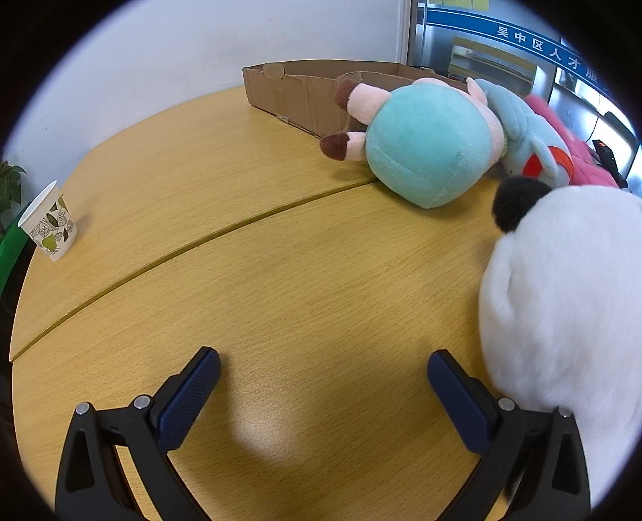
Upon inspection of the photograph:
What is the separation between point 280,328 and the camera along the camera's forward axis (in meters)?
0.131

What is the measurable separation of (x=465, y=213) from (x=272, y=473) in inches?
9.22

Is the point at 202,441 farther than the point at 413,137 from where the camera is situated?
No

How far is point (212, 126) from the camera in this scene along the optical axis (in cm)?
34.3

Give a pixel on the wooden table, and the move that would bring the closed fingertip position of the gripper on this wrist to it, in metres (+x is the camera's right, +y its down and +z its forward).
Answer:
(249, 249), offset (-0.050, -0.054, 0.035)

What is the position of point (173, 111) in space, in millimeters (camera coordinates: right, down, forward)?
(-438, -489, 506)

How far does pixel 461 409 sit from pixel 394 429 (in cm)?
4.0

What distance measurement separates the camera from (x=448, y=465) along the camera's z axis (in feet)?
0.269

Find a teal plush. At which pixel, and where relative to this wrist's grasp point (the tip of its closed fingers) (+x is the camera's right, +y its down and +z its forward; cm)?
(431,146), offset (6.9, -11.7, -0.2)

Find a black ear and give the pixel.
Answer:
[519,202]

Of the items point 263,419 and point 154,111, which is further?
point 154,111

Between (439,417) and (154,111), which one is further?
(154,111)

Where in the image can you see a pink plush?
(582, 168)

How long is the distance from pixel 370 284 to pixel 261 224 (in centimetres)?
9.2

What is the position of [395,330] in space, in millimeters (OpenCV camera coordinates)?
(40, 30, 129)

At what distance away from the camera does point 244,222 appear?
0.182 m

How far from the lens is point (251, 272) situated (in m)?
0.154

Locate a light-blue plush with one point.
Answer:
[522, 132]

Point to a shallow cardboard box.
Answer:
[305, 94]

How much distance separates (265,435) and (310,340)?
0.055 m

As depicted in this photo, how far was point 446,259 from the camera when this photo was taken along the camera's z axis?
0.158m

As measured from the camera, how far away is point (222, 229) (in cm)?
17.8

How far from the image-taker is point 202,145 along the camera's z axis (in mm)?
290
